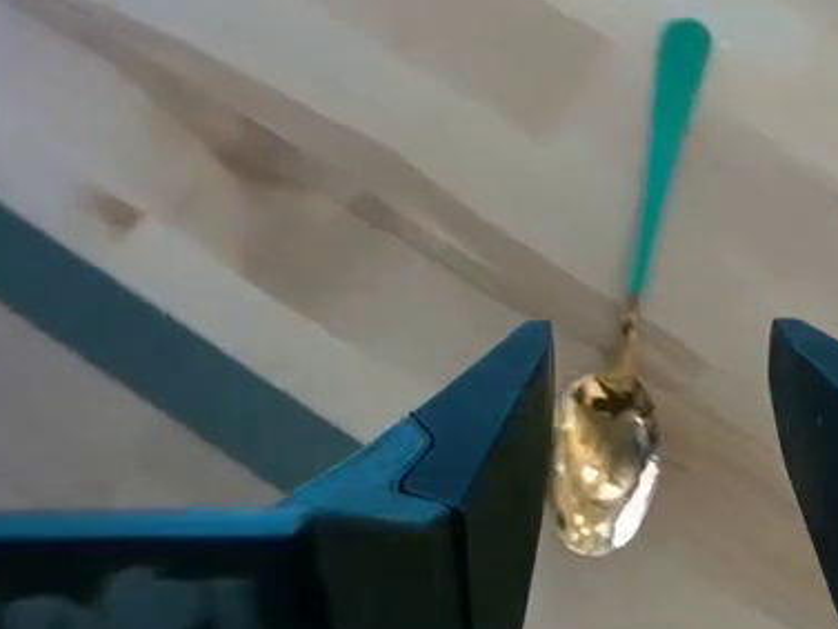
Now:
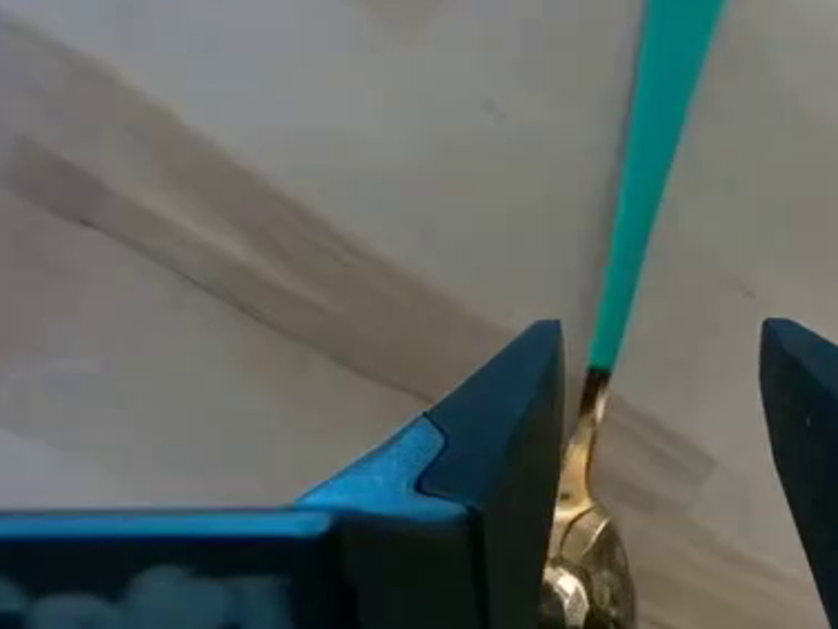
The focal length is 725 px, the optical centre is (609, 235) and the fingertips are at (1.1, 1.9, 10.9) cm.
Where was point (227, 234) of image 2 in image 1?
[452, 236]
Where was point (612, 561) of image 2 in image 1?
[645, 416]
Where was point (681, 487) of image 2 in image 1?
[685, 376]
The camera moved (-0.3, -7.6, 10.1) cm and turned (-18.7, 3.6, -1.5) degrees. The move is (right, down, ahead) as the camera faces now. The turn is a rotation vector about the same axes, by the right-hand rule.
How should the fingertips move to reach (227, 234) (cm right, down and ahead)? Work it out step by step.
Match in image 1: (452, 236)
Lens distortion: small
Without the rotation = (452, 236) rotated by (18.7, -3.6, 1.5) degrees = (396, -17)
Shift in y = -17 - 234 = -251 px
Pixels from centre = -17 - 235 = -252 px
Depth = (focal length * move down - pixels from centre * move ahead) / shift = (725 * (-7.6) - (-252) * 10.1) / (-251) = (-5510 - (-2545.2)) / (-251) = -2964.8 / (-251) = 11.8 cm
Right of the camera = (x - centre x) * depth / focal length = (227 - 609) * 11.8 / 725 = -6.2 cm
Down from the camera = (y - centre y) * depth / focal length = (234 - 235) * 11.8 / 725 = 0.0 cm
From the fingertips = (right, down, depth) - fingertips = (-6.2, 0.0, 11.8) - (1.1, 1.9, 10.9) = (-7.3, -1.9, 0.9) cm
Between the fingers? no
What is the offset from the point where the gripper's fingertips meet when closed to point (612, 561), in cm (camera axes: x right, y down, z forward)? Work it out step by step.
Match in image 1: (645, 416)
Lens distortion: small
Without the rotation = (645, 416) rotated by (18.7, -3.6, 1.5) degrees = (597, 176)
Shift in y = 176 - 561 = -385 px
Pixels from centre = 176 - 235 = -59 px
Depth = (focal length * move down - pixels from centre * move ahead) / shift = (725 * (-7.6) - (-59) * 10.1) / (-385) = (-5510 - (-595.9)) / (-385) = -4914.1 / (-385) = 12.8 cm
Right of the camera = (x - centre x) * depth / focal length = (612 - 609) * 12.8 / 725 = 0.1 cm
Down from the camera = (y - centre y) * depth / focal length = (561 - 235) * 12.8 / 725 = 5.8 cm
From the fingertips = (right, down, depth) - fingertips = (0.1, 5.8, 12.8) - (1.1, 1.9, 10.9) = (-1.0, 3.9, 1.9) cm
Between the fingers? no
